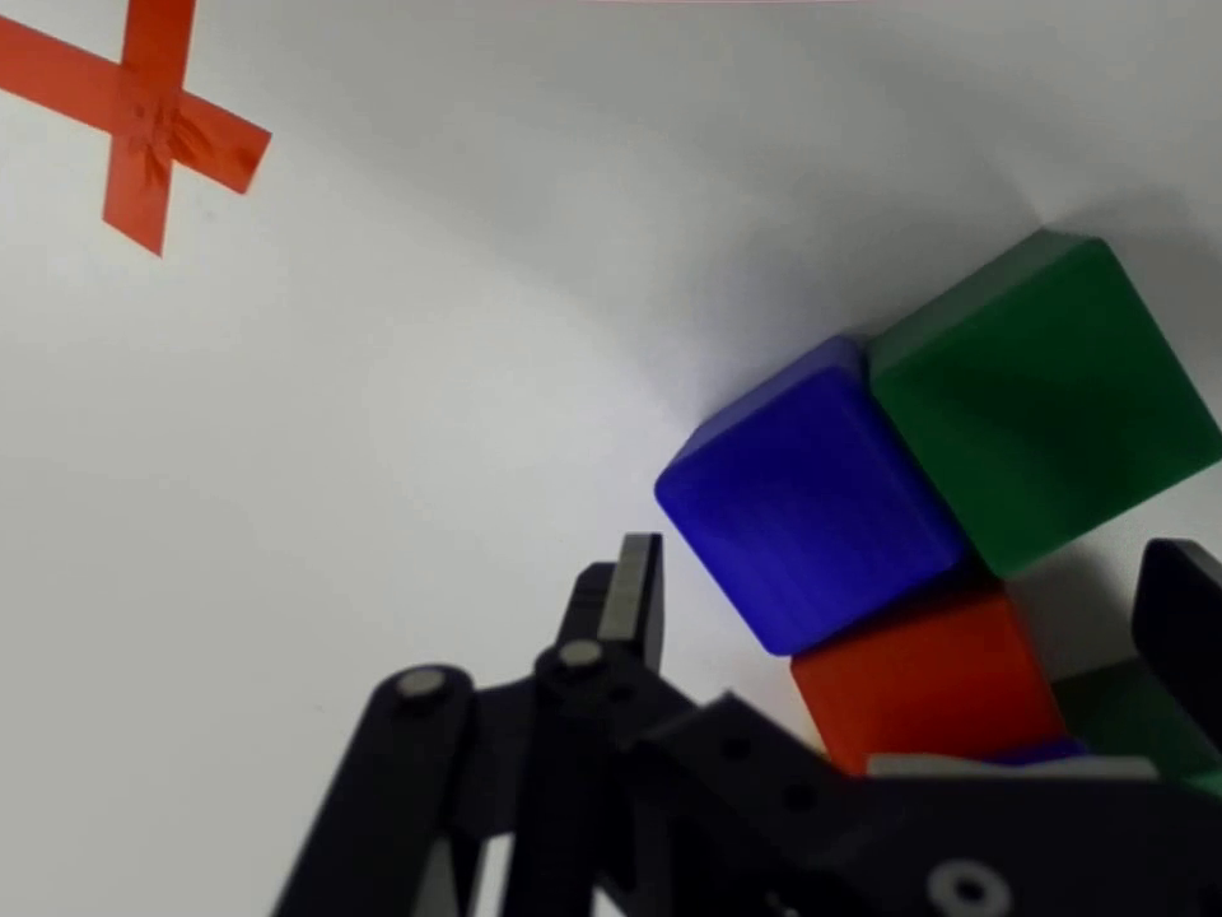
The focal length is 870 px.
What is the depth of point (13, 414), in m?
0.26
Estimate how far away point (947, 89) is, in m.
0.20
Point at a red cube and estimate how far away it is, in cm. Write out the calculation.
Location: (929, 674)
Edge pixels: (821, 735), (1035, 655)
Size in pixels = sqrt((1035 - 821)^2 + (735 - 655)^2) = 228 px
Real size: about 4.9 cm
Depth = focal length * real size / size in pixels = 870 * 4.9 / 228 = 18.7 cm
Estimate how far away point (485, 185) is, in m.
0.22
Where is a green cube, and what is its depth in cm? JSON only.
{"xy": [1057, 406], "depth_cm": 16.7}
